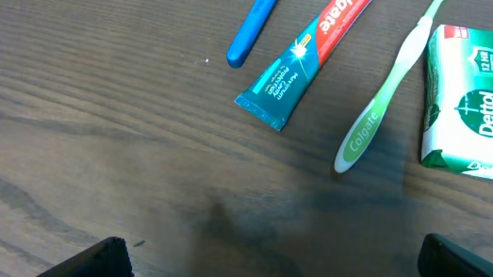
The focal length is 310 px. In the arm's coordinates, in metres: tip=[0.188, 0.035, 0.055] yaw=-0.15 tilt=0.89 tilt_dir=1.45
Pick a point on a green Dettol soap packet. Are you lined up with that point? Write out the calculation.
Green Dettol soap packet: pixel (486, 128)
Going straight down, the gripper lands at: (267, 264)
Offset right in the picture ≈ 0.110 m
Offset up in the picture ≈ 0.061 m
Picture right, in the arm's axes = (cos(yaw), sin(yaw)) = (cos(-0.15), sin(-0.15)) = (0.989, -0.149)
Picture up, in the arm's axes = (-sin(yaw), cos(yaw)) = (0.149, 0.989)
Move = offset right × picture right + offset up × picture up = 0.110 × (0.989, -0.149) + 0.061 × (0.149, 0.989) = (0.118, 0.044) m
New position = tip + move = (0.188, 0.035) + (0.118, 0.044) = (0.306, 0.079) m
Length of the move = √(0.118² + 0.044²) = 0.126 m
Lined up (within 0.02 m)? 0.126 ≥ 0.02, so no
